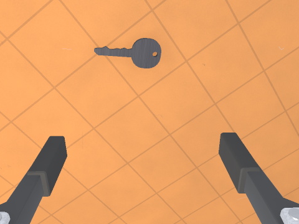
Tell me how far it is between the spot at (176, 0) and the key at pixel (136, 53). The distance of the spot at (176, 0) from the key at pixel (136, 53) is about 4.8 cm.
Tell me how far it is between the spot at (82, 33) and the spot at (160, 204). The distance of the spot at (82, 33) from the spot at (160, 204) is about 18.7 cm.
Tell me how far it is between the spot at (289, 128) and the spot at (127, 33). The distance of the spot at (289, 128) from the spot at (127, 33) is about 17.8 cm.
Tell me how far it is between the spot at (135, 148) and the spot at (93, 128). The distance of the spot at (135, 148) from the spot at (93, 128) is about 4.3 cm.
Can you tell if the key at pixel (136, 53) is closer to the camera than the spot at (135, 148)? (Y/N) Y
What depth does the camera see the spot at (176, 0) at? The distance from the camera to the spot at (176, 0) comes out to 20.1 cm.
